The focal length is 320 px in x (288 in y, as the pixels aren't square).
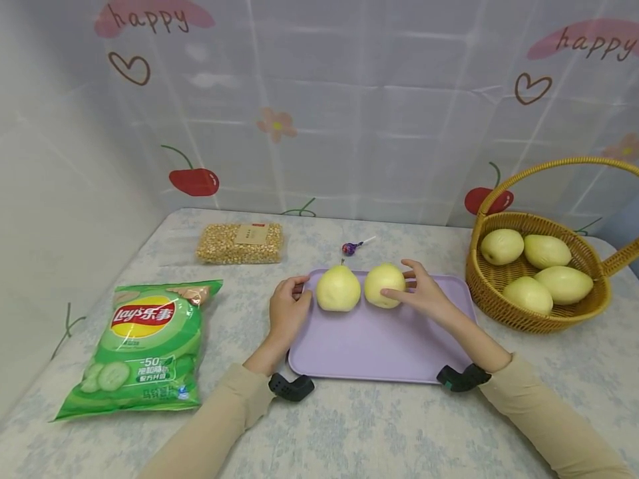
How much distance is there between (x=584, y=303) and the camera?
49.8cm

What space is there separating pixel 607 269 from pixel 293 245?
570 mm

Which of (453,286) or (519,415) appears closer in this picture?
(519,415)

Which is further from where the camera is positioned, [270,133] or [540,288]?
[270,133]

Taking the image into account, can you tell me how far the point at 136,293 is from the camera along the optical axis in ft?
1.74

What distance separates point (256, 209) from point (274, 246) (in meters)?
0.16

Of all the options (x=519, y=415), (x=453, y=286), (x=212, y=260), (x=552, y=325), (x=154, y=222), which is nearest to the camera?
(x=519, y=415)

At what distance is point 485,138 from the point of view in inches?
20.86

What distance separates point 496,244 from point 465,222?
123 millimetres

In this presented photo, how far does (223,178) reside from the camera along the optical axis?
0.70 meters

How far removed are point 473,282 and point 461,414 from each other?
0.23m

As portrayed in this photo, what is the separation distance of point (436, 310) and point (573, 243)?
36.3cm

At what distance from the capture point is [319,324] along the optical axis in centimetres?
52.7

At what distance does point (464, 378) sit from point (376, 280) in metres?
0.20

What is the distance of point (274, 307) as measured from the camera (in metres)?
0.51

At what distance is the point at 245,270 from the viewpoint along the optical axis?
2.072ft

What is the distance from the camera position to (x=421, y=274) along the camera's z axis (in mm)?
488

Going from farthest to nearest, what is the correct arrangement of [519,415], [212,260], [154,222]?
[154,222]
[212,260]
[519,415]

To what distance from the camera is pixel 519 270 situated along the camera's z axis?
1.936ft

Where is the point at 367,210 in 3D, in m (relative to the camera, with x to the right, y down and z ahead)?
(0.108, -0.073, 0.706)

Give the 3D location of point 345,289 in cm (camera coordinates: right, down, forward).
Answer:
(4.3, 9.0, 51.4)

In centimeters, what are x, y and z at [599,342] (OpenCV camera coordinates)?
(45.9, 18.9, 47.2)

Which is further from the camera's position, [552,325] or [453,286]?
[453,286]
